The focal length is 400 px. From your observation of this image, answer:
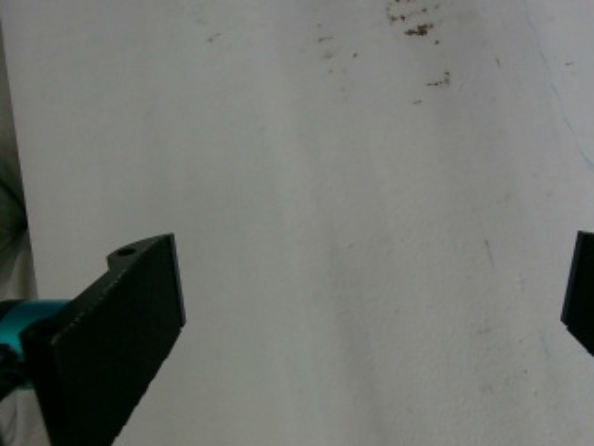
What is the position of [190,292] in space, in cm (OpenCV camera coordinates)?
(-5.5, 3.6, 21.5)

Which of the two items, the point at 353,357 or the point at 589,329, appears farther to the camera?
the point at 353,357

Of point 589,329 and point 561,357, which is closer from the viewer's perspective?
point 589,329

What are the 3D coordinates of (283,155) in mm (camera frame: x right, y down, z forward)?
(-7, -37, 222)

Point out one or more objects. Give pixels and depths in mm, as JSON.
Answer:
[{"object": "white sheet", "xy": [353, 203], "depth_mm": 213}]

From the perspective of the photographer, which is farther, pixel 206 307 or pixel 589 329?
pixel 206 307

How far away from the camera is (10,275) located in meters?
0.324

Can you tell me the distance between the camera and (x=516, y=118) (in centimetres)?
21.1

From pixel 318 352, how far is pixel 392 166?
0.104 meters

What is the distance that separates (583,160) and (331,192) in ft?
0.447

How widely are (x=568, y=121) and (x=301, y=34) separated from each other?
15.6 cm

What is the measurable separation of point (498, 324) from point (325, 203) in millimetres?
107

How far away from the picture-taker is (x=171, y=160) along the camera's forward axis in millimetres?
228

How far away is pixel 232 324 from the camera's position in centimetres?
21.0

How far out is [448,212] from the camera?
0.679 ft

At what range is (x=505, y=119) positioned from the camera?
0.693 feet

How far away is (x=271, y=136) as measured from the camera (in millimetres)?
224

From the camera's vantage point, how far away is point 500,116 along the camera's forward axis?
212 millimetres
